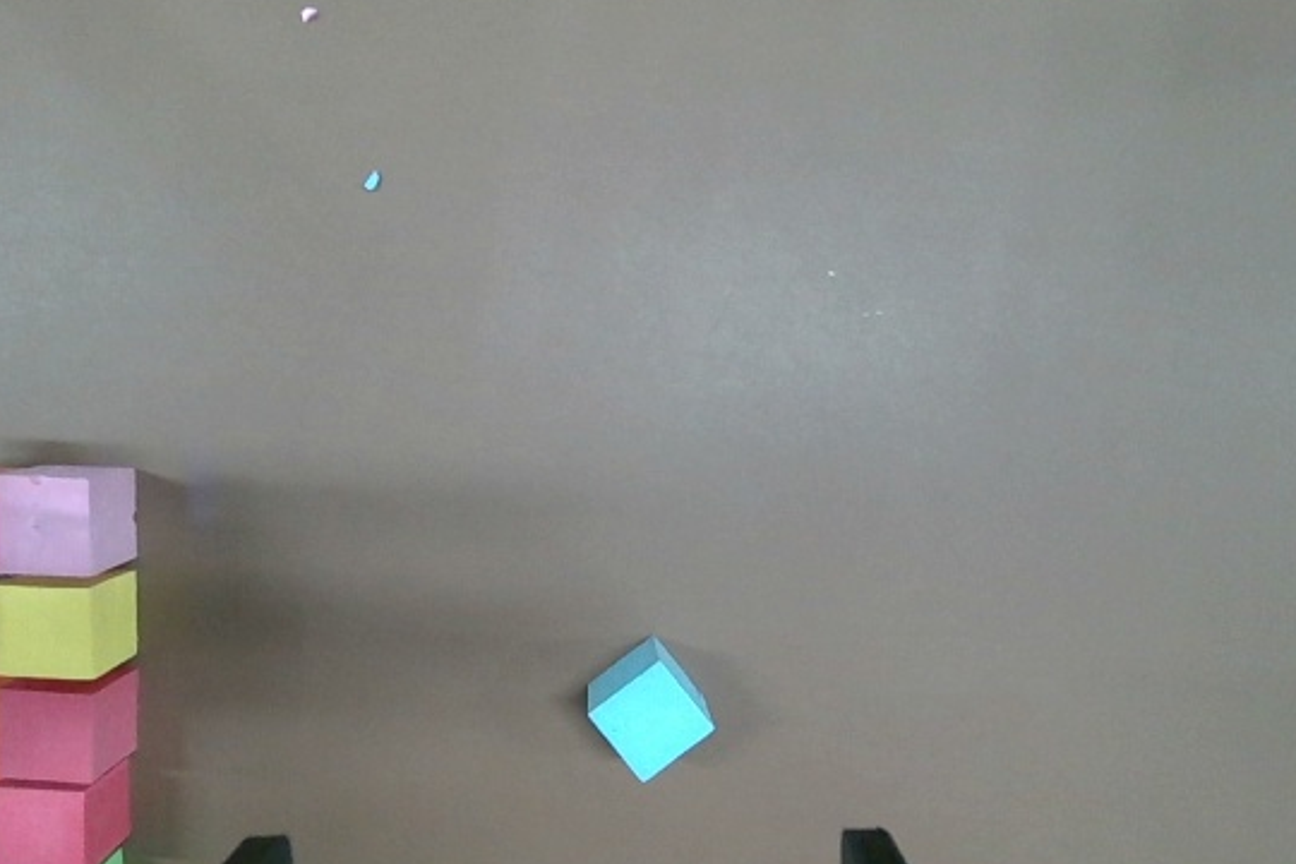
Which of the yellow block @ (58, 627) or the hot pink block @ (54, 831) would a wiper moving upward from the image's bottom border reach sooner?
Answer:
the hot pink block
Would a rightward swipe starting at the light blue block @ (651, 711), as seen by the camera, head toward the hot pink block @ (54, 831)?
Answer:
no
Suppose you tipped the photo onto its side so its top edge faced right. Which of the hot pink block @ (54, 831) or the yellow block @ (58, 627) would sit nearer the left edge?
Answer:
the hot pink block
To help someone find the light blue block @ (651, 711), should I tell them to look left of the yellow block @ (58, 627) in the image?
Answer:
no
